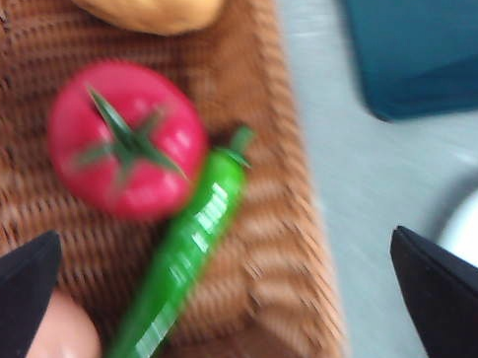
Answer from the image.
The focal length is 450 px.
**Question:** Suppose a robot drags the small pale brown egg at pixel 64,341 a little to the left. Relative to the image, is that toward the centre or away from the centre?
**Answer:** away from the centre

**Question:** Which side should I shove the small pale brown egg at pixel 64,341 from, right or left, so it slides out of the frame across the more distant side edge?
**Answer:** left

**Question:** A graduated filter darkens the photo progressively toward its top edge. Which of the small pale brown egg at pixel 64,341 or the green chili pepper at pixel 186,256 gets darkened more?
**Answer:** the green chili pepper

**Question:** Which side of the photo, bottom or top, should a crop start from so that the tomato at pixel 127,140 disappears before the small pale brown egg at pixel 64,341?
**Answer:** top

